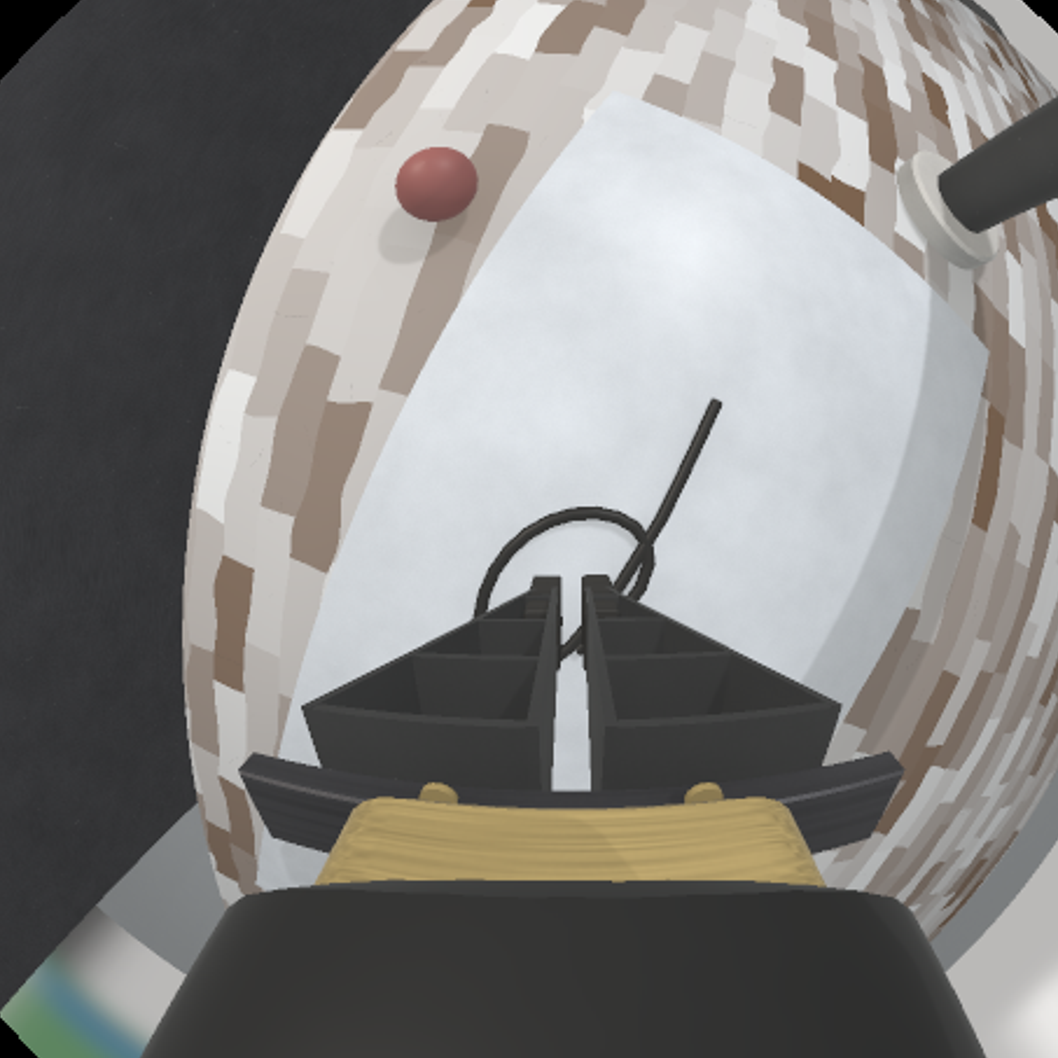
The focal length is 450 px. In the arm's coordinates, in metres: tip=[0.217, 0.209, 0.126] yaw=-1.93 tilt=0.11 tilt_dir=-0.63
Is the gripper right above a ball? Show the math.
Ball: pixel (435, 183)
Spot straight below the gripper: (567, 568)
Error right in the image: about -0.055 m
Error up in the image: about 0.176 m
Image right, in the arm's axes = (cos(yaw), sin(yaw)) = (cos(-1.93), sin(-1.93)) = (-0.352, -0.936)
Image up, in the arm's axes = (-sin(yaw), cos(yaw)) = (0.936, -0.352)
Move = error right * image right + error up * image up = -0.055 * (-0.352, -0.936) + 0.176 * (0.936, -0.352) = (0.184, -0.010) m
Goal = tip + move = (0.217, 0.209) + (0.184, -0.010) = (0.401, 0.199) m
Distance to move = sqrt(0.184^2 + (-0.010)^2) = 0.184 m
Lined up (within 0.02 m)? 0.184 >= 0.02, so no
